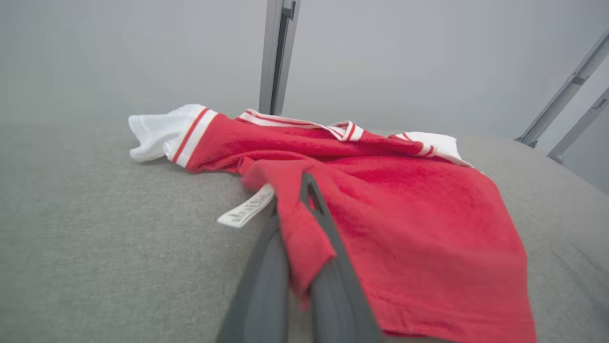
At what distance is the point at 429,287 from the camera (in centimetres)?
15.2

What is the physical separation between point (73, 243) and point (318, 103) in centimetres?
56.6

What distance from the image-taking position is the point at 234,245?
0.565 feet

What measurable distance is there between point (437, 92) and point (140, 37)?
29.89 inches

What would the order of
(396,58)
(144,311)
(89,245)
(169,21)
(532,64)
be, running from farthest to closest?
(532,64)
(396,58)
(169,21)
(89,245)
(144,311)

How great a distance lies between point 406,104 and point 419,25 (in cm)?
20.9

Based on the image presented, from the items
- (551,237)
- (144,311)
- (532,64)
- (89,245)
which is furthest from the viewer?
(532,64)

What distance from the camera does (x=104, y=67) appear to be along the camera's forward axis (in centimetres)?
46.1

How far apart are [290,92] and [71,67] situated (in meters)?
0.46

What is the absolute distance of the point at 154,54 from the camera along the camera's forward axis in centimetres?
46.9

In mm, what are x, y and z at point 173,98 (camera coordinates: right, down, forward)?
(-300, -153, 533)

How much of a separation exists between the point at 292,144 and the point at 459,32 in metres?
0.63

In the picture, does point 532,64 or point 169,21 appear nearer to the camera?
point 169,21

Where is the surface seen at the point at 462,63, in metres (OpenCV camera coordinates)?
(0.446, -0.284, 0.642)

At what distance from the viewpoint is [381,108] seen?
0.69 meters

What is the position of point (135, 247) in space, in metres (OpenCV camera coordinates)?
(-0.117, 0.057, 0.159)

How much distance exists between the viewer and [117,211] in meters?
0.18

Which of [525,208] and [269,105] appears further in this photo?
[269,105]

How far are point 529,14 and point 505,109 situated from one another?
0.30 meters

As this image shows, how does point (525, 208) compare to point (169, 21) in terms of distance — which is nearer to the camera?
point (525, 208)

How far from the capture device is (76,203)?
0.18 meters

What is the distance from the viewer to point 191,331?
12.7 cm

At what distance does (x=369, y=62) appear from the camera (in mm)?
590
